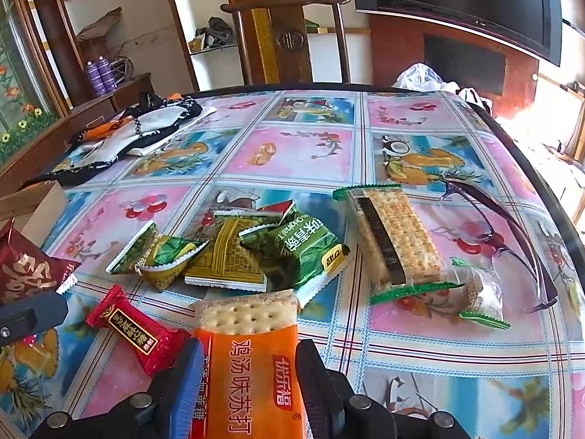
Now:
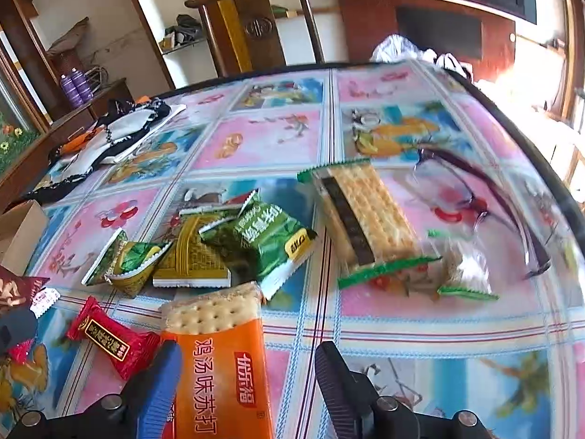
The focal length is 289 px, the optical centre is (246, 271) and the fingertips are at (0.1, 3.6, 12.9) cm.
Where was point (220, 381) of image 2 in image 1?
[257, 383]
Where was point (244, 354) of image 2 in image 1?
[283, 357]
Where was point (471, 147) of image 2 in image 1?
[492, 184]
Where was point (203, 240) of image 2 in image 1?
[242, 243]
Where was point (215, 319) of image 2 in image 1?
[253, 321]
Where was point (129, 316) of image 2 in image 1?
[155, 310]
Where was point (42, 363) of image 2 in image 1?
[52, 348]
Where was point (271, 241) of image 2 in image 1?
[311, 252]
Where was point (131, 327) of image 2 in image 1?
[159, 322]
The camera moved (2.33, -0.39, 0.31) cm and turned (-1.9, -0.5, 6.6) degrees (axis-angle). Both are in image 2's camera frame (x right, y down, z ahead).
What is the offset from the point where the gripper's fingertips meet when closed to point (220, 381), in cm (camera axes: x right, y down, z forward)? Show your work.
Same point in image 1: (257, 383)
Lens distortion: small
With the camera's turn undone = (257, 383) rotated by (1.9, 0.5, -6.6) degrees = (271, 370)
Disparity in x = 271 - 220 = 51 px
Pixels from centre = 271 - 246 = 25 px
Depth = (focal length × move right - pixels from centre × move ahead) / disparity = (289 × 2.33 - 25 × 0.31) / 51 = (673.37 - 7.75) / 51 = 665.62 / 51 = 13.1 cm
Right of the camera ≈ -1.2 cm
Down from the camera ≈ 5.3 cm
Offset = (right, down, depth) - fingertips = (-1.2, 5.3, 13.1) - (0.1, 3.6, 12.9) = (-1.3, 1.7, 0.2) cm
Would closing now pinch that exact spot? maybe
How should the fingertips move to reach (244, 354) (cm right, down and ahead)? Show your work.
Same point in image 1: (283, 357)
Lens distortion: small
With the camera's turn undone = (283, 357) rotated by (1.9, 0.5, -6.6) degrees = (294, 342)
Disparity in x = 294 - 244 = 50 px
Pixels from centre = 294 - 246 = 48 px
Depth = (focal length × move right - pixels from centre × move ahead) / disparity = (289 × 2.33 - 48 × 0.31) / 50 = (673.37 - 14.88) / 50 = 658.49 / 50 = 13.2 cm
Right of the camera = (x - centre x) × depth / focal length = (244 - 246) × 13.2 / 289 = -0.1 cm
Down from the camera = (y - centre y) × depth / focal length = (354 - 271) × 13.2 / 289 = 3.8 cm
Offset = (right, down, depth) - fingertips = (-0.1, 3.8, 13.2) - (0.1, 3.6, 12.9) = (-0.2, 0.2, 0.3) cm
Would closing now pinch that exact spot? yes
